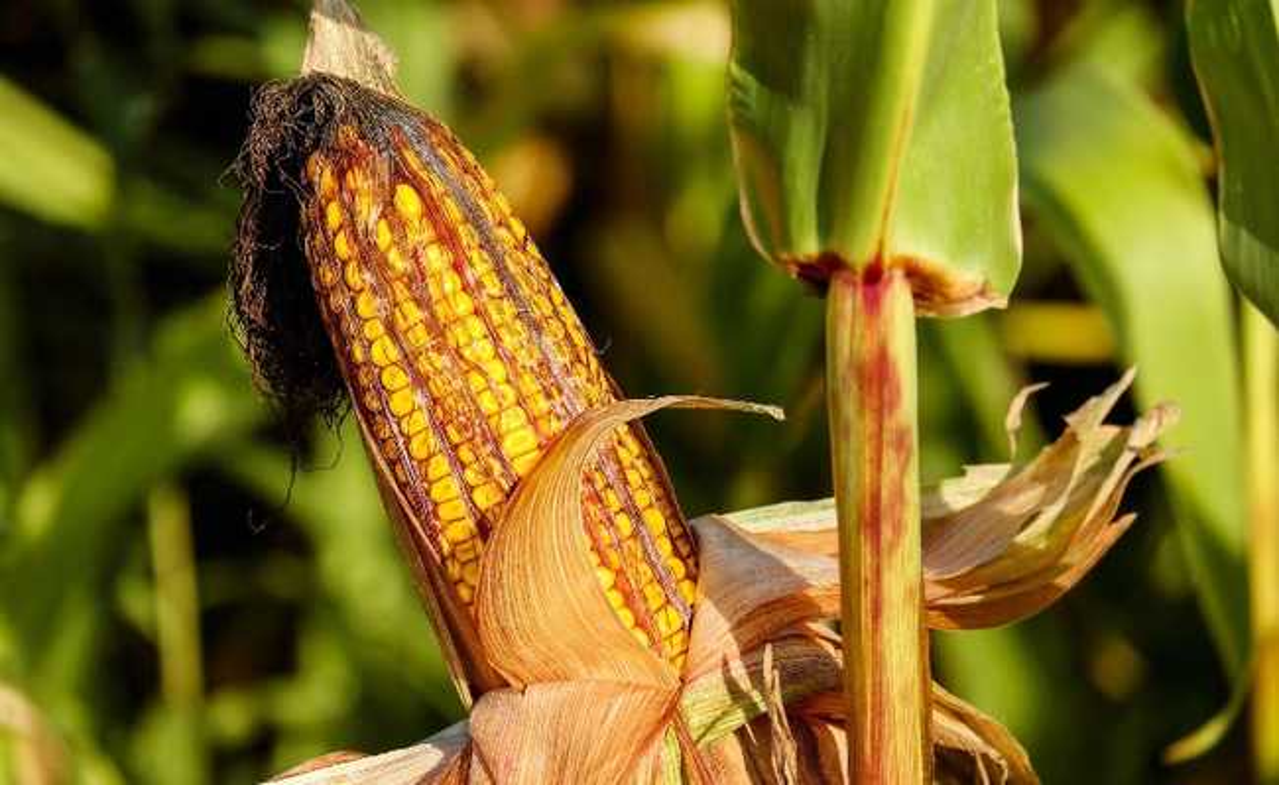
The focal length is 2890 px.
Looking at the corn cob at pixel <475, 366> and the sunlit leaf blade at pixel <1154, 296>, what sits nearer the lens is the corn cob.
By my estimate, the papery husk at pixel <1006, 516> is 29.8 inches from the camera.
The spot at pixel <740, 339> sits 49.1 inches from the camera.
Seen from the camera, the spot at pixel <1179, 193> lies at a depth of 42.5 inches.
Between the spot at pixel <46, 652> and the spot at pixel <963, 292>, the one that lies farther from the camera is the spot at pixel <46, 652>.
The direct distance between the papery husk at pixel <1006, 516> and the corn cob at pixel <475, 366> works out to 5.7 inches.
